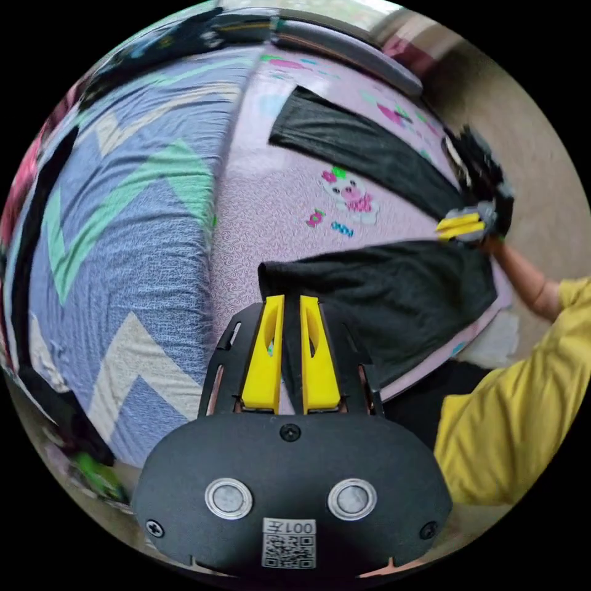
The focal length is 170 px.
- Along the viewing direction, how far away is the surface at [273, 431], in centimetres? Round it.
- 5 cm
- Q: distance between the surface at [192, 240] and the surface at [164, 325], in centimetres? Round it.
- 9 cm
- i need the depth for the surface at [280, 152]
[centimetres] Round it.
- 23 cm
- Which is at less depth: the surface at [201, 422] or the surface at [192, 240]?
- the surface at [201, 422]
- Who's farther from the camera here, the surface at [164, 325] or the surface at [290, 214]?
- the surface at [290, 214]
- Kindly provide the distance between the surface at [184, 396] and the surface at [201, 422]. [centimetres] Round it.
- 15 cm
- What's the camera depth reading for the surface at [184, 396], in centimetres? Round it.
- 15 cm
